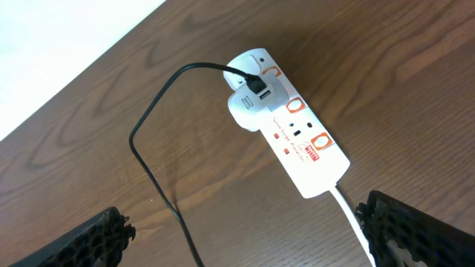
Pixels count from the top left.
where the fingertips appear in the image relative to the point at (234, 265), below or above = above
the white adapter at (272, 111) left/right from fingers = right by 0.041 m
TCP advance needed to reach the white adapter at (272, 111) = 0.186 m
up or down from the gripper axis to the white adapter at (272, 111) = down
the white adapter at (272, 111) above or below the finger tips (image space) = above
